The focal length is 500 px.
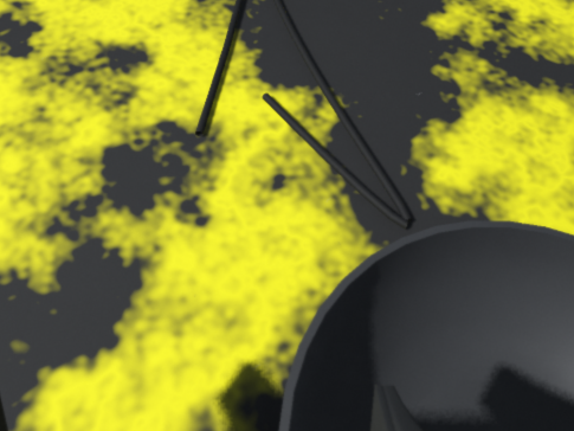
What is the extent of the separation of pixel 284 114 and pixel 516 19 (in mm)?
184

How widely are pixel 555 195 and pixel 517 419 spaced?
12.5 centimetres

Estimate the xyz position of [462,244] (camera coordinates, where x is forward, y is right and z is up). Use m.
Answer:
(0.198, 0.070, -0.012)

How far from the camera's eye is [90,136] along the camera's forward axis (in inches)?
10.56

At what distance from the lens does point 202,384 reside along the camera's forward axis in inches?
8.05

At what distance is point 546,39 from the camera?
334 mm

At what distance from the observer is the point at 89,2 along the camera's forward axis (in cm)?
32.4

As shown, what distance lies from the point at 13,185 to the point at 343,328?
7.08 inches

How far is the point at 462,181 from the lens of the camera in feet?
0.882

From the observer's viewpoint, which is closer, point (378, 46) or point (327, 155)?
point (327, 155)

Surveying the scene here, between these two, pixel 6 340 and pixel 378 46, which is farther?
pixel 378 46

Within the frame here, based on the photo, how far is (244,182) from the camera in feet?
0.850

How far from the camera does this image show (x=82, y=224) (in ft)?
0.788

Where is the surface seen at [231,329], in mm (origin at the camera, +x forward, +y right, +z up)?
(218, -25, -50)

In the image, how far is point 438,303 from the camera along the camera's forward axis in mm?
209

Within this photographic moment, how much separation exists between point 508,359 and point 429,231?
2.88 inches
